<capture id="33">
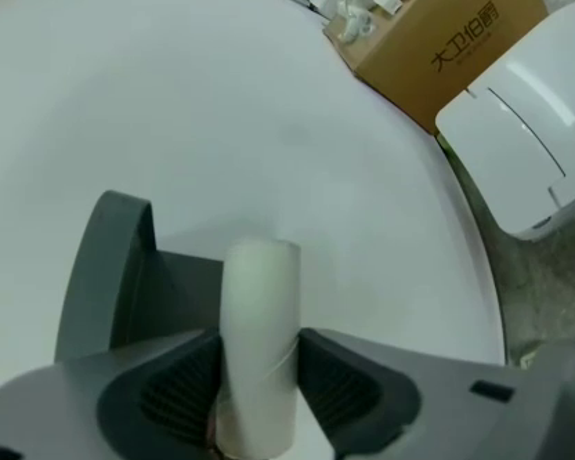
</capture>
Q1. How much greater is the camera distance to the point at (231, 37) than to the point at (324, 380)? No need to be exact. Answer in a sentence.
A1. In this image, the point at (231, 37) is behind the point at (324, 380) by roughly 305 mm.

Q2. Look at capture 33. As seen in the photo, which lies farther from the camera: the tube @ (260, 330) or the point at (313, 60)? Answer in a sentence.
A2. As for the tube @ (260, 330) and the point at (313, 60), the farther away is the point at (313, 60).

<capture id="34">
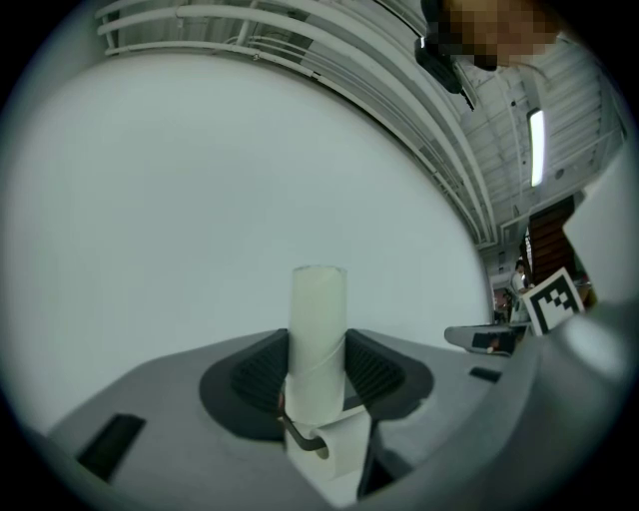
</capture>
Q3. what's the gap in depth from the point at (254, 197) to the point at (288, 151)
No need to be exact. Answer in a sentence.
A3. From the viewpoint, the point at (288, 151) is farther than the point at (254, 197) by approximately 88 mm.

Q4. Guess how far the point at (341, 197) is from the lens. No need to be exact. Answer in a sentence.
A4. The distance from the camera to the point at (341, 197) is 402 mm.

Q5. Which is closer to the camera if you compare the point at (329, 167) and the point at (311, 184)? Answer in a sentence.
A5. Of the point at (329, 167) and the point at (311, 184), the one in front from the camera's view is the point at (311, 184).

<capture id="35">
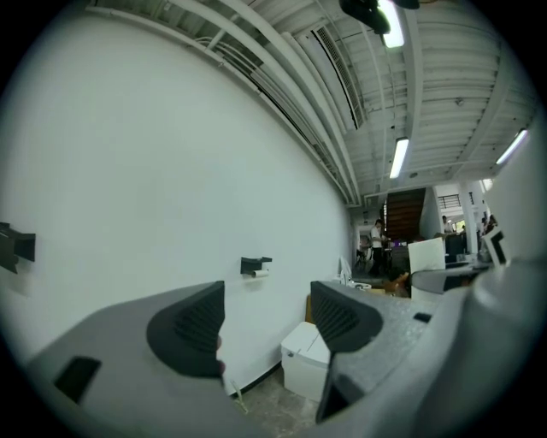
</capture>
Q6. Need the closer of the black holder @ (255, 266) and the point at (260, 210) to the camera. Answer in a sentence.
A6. Depth-wise, of the black holder @ (255, 266) and the point at (260, 210), the nearer is the black holder @ (255, 266).

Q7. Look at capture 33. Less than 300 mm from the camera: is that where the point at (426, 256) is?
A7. No

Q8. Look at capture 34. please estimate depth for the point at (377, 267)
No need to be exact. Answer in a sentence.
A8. The point at (377, 267) lies at roughly 389 mm from the camera.

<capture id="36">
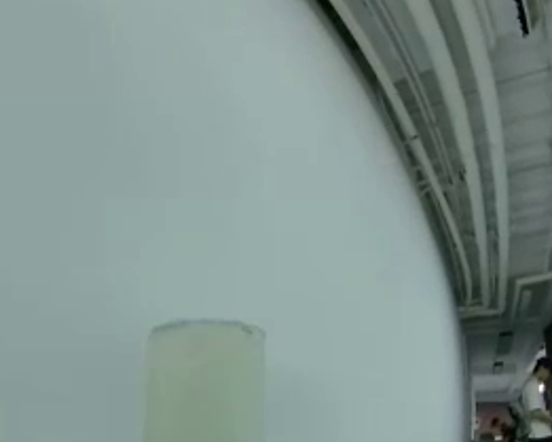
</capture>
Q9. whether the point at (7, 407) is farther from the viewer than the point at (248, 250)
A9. No

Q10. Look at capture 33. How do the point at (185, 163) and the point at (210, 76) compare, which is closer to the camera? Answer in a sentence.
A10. Comparing the point at (185, 163) with the point at (210, 76), the nearer to the camera is the point at (185, 163).

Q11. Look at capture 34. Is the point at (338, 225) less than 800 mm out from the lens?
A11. Yes

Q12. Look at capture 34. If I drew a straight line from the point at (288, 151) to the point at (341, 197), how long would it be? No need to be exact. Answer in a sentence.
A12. The direct distance between the point at (288, 151) and the point at (341, 197) works out to 194 mm.

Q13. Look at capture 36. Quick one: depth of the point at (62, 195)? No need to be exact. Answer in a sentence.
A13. The depth of the point at (62, 195) is 183 mm.

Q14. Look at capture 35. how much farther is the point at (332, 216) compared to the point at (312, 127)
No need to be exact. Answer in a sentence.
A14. The difference in camera distance, the point at (332, 216) minus the point at (312, 127), is 955 mm.

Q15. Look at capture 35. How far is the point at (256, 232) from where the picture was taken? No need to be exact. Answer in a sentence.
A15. From the lens, the point at (256, 232) is about 815 mm away.

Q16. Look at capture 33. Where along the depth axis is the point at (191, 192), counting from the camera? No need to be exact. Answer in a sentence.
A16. The camera sees the point at (191, 192) at a depth of 193 mm.

